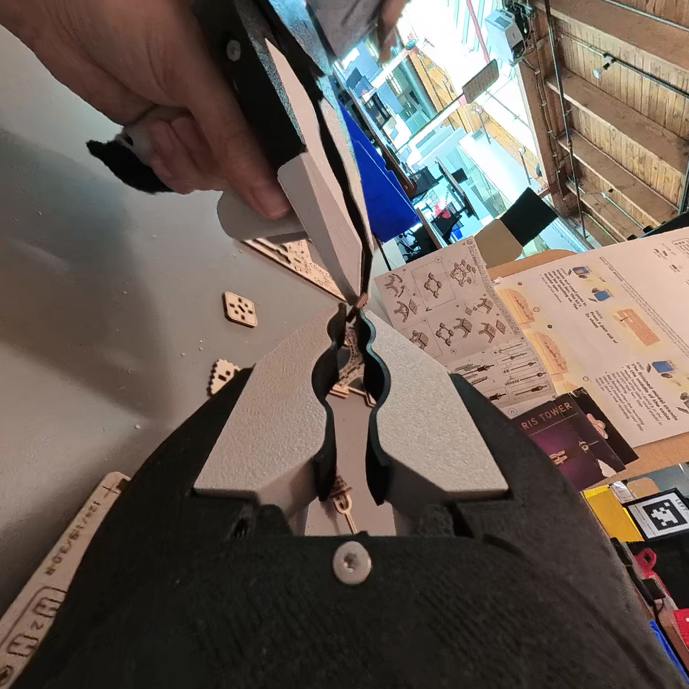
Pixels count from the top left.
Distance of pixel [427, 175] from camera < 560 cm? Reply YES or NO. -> YES
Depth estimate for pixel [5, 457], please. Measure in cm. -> about 11 cm
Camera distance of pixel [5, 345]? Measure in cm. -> about 13 cm
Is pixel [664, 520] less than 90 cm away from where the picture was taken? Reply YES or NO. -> NO
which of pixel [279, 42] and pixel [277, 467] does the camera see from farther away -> pixel [279, 42]
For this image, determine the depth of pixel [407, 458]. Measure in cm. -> about 7 cm
